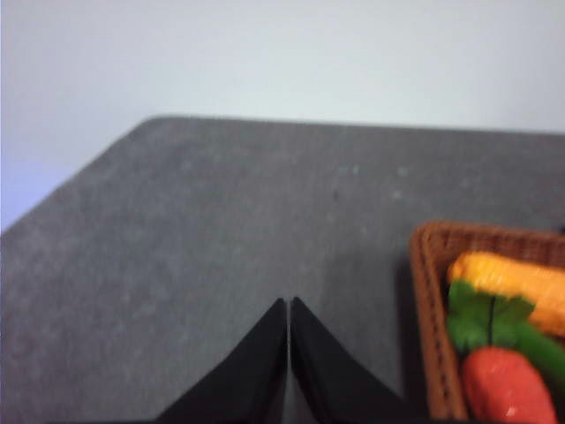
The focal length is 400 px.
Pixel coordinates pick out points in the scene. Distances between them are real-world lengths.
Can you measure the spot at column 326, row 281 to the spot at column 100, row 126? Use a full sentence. The estimated distance from the spot at column 100, row 126 to the spot at column 326, row 281 is 62.9 cm.
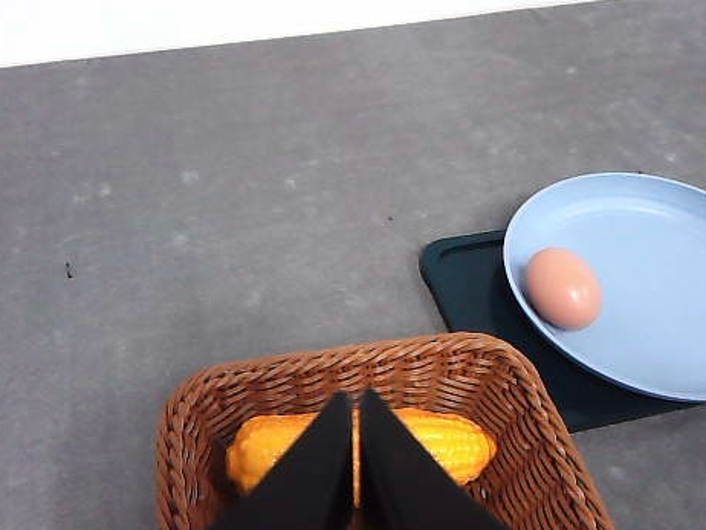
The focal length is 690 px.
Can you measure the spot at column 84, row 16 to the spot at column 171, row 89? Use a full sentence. The estimated distance from the spot at column 171, row 89 to the spot at column 84, row 16 is 10.5 cm.
